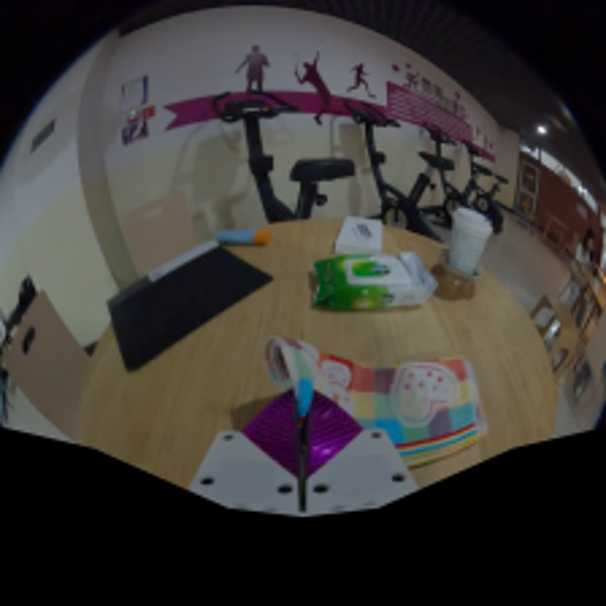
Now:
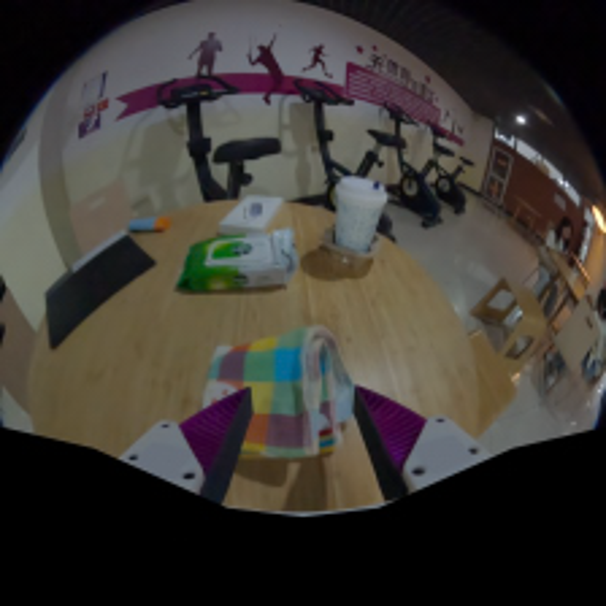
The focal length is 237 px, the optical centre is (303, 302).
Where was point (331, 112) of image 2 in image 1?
[379, 133]
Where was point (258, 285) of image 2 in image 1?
[400, 304]
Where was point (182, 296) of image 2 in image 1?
[323, 313]
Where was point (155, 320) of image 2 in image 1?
[300, 338]
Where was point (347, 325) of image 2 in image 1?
[476, 339]
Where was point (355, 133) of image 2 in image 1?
[401, 155]
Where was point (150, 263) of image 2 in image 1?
[265, 278]
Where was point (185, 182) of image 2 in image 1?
[241, 200]
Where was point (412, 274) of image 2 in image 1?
[502, 295]
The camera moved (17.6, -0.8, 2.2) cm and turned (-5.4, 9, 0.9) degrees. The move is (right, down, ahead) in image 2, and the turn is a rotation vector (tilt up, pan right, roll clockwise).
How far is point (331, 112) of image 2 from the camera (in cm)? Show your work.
Match in image 1: (379, 133)
Lens distortion: too large to triangulate
Depth by eye ≈ 188.1 cm
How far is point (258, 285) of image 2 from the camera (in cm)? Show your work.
Match in image 1: (400, 304)
Lens distortion: too large to triangulate
Depth by eye ≈ 37.7 cm
